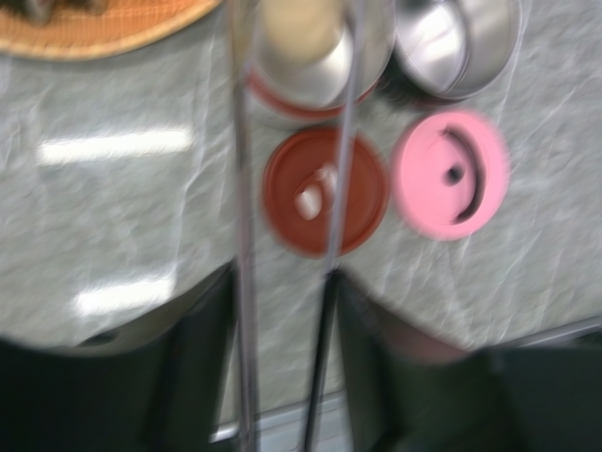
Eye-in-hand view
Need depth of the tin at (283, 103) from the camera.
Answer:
approximately 9.8 in
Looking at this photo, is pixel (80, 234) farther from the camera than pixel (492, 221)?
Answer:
no
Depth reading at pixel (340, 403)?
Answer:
approximately 14.4 in
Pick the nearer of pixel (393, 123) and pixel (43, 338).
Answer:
pixel (43, 338)
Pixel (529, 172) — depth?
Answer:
approximately 15.5 in
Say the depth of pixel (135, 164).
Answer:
approximately 11.7 in
